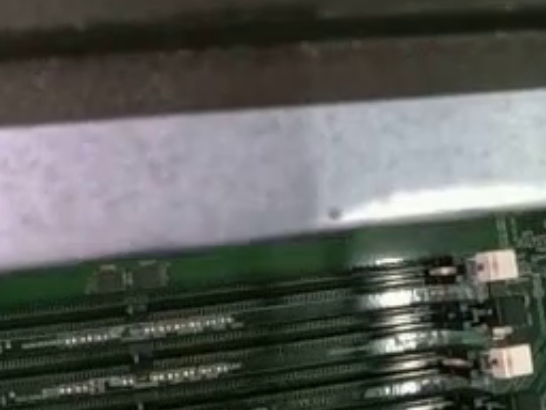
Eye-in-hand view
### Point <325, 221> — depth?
0.043 metres

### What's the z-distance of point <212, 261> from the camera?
0.190 metres

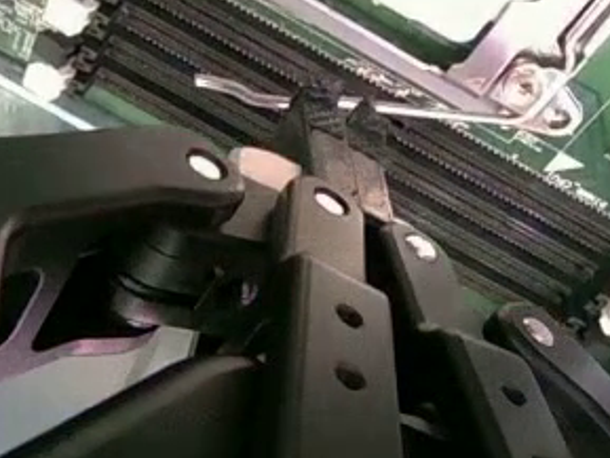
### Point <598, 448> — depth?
0.106 metres

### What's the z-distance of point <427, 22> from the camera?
0.173 metres

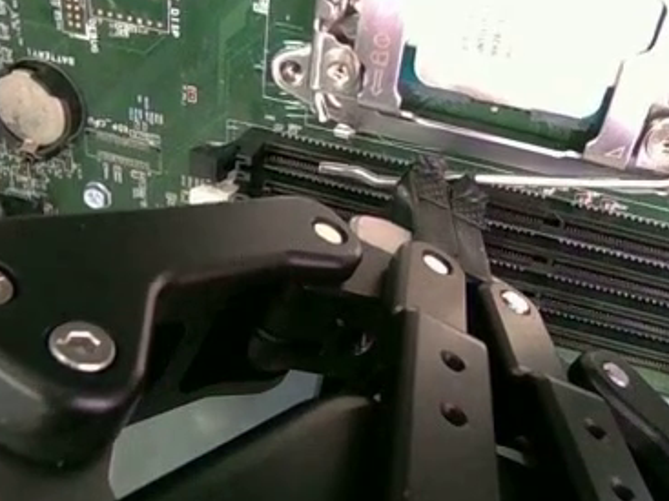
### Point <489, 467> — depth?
0.075 metres

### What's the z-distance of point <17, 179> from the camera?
0.207 metres

